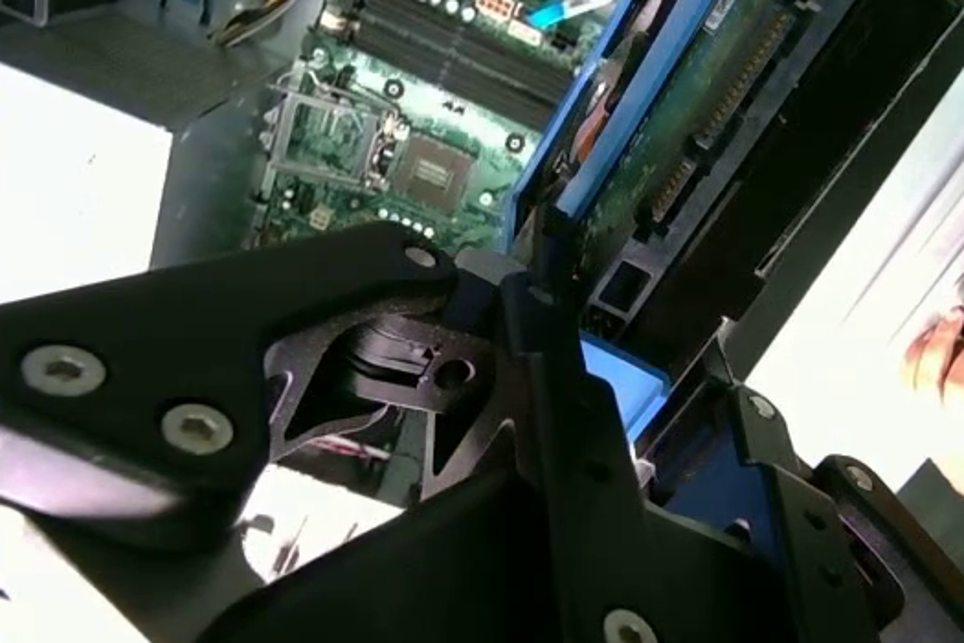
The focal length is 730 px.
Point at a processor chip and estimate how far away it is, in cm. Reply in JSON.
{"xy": [436, 171], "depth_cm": 43.4}
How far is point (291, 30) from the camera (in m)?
0.405
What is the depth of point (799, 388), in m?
0.538
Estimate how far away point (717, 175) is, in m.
0.122
